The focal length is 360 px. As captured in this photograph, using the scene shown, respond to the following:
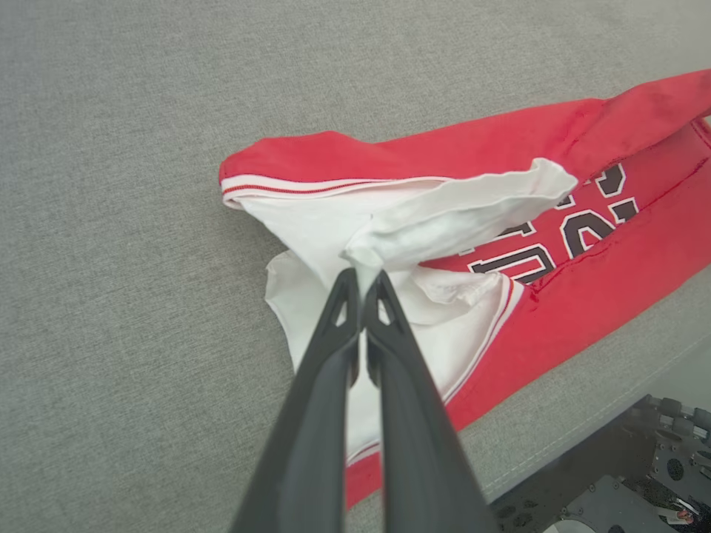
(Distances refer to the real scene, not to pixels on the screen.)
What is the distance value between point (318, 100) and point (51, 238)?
0.178 metres

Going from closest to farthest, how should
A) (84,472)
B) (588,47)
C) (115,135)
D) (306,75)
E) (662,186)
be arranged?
(84,472) < (115,135) < (306,75) < (662,186) < (588,47)

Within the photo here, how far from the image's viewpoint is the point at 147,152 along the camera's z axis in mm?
207

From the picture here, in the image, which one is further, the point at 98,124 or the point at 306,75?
the point at 306,75

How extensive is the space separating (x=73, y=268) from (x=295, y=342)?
0.120 m

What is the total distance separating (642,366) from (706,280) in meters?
0.103

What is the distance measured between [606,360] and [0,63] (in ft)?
1.436

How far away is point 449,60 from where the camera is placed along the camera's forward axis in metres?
0.284

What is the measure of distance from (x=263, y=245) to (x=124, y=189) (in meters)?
0.084

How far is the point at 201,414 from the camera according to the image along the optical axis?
17.5cm

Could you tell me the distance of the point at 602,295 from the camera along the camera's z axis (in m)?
0.242

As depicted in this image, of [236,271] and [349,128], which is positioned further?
[349,128]

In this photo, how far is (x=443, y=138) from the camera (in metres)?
0.249

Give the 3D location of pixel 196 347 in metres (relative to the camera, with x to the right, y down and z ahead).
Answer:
(-0.080, 0.041, 0.182)

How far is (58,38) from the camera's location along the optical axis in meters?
0.225

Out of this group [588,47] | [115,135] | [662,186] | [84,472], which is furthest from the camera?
[588,47]

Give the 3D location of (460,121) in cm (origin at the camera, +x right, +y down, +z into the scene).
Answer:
(7.7, -10.7, 26.3)

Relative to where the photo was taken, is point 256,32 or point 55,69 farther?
point 256,32

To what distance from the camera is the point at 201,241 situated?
19.8cm

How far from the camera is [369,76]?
260 millimetres

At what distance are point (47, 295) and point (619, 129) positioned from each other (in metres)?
0.386

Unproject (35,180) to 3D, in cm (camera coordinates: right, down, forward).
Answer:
(-17.6, -4.7, 18.9)

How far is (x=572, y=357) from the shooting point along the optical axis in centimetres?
23.1
